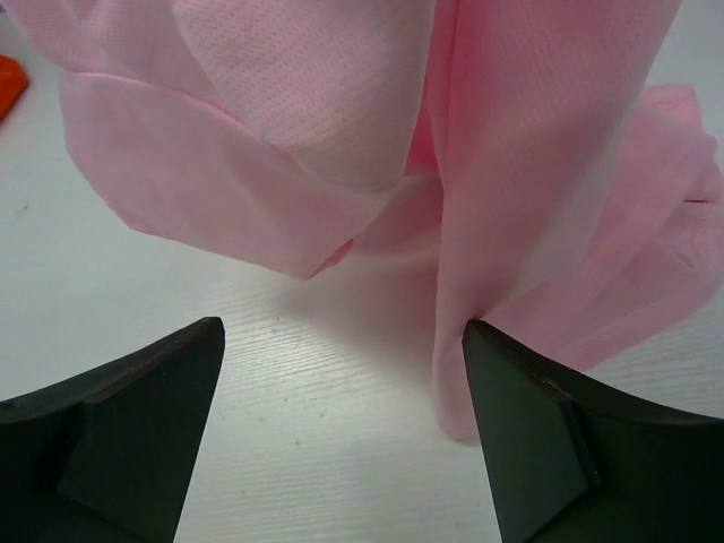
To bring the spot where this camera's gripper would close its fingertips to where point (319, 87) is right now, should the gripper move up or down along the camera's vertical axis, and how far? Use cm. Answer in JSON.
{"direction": "up", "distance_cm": 5.7}

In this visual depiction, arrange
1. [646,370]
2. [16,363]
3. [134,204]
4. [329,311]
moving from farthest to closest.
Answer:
[16,363], [329,311], [646,370], [134,204]

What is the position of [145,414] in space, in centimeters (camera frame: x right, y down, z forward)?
(-4.7, 3.0, 9.7)

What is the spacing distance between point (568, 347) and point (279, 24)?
0.664 ft

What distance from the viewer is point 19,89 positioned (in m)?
0.421

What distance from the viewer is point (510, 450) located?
0.335 ft

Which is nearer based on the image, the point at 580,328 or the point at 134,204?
the point at 134,204

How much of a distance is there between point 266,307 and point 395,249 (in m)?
0.089

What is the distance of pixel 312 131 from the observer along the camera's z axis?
0.099m

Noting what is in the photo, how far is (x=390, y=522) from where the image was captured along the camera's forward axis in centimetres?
21.9

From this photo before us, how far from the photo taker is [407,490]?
0.222m

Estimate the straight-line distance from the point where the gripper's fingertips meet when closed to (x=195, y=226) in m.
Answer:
0.078

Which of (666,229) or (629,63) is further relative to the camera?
(666,229)

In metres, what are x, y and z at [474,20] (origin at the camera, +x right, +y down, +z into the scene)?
(0.026, -0.057, 0.098)

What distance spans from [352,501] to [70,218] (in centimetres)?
30.5

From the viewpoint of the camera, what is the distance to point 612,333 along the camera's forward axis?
0.736ft

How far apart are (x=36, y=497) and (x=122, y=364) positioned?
0.039m

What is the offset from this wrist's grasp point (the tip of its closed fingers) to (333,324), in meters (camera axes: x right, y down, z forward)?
(-0.009, 0.010, 0.115)

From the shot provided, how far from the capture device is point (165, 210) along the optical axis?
6.91 inches

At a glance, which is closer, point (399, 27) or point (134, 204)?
point (399, 27)

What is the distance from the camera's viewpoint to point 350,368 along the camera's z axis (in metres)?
0.253

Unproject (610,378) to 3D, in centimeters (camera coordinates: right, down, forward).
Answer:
(12.6, 5.0, 21.9)

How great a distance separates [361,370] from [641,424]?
19.9cm

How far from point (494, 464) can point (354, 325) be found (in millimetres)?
153

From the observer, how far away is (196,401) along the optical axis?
0.126 m

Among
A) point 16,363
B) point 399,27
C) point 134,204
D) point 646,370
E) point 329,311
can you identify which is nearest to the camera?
point 399,27

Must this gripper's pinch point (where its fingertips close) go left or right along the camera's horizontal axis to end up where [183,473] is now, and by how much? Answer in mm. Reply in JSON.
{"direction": "left", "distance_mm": 41}
